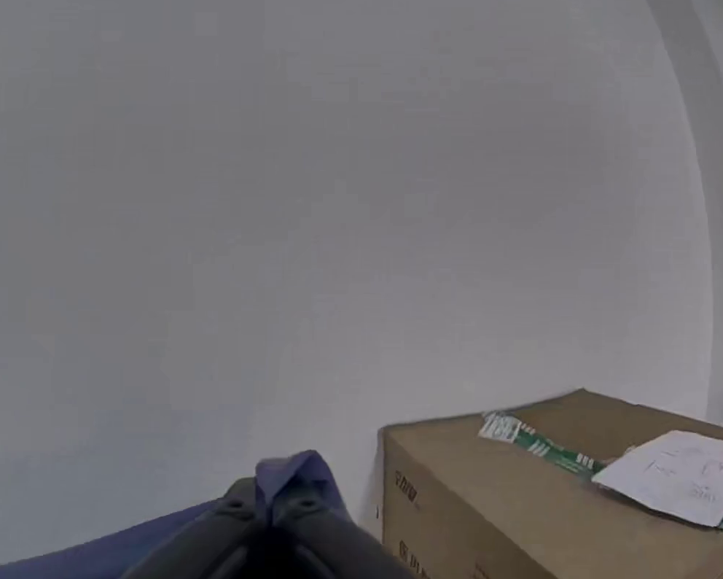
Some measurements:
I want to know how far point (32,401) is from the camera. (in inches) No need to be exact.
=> 21 inches.
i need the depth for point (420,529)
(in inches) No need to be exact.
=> 23 inches.
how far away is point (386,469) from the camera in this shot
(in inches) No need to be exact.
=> 29 inches.
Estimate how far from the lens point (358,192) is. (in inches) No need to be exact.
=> 29 inches.
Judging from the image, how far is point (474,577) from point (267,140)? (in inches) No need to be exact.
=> 29 inches.
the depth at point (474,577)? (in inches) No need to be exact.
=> 17 inches.
